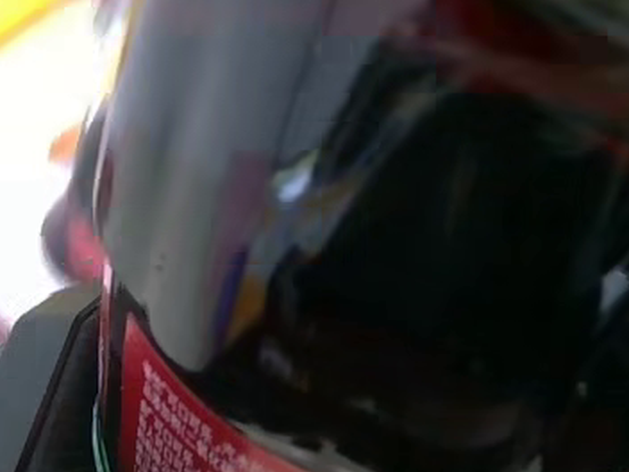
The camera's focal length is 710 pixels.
Query: Find the depth of point (131, 342). I need it in cm. Round it.
Result: 6 cm
Query: Let me check the distance from point (183, 463) to point (40, 370). I need it in cm. Round it.
Result: 2 cm
Query: What's the depth to point (75, 304)? I need it in cm. Round it.
Result: 8 cm
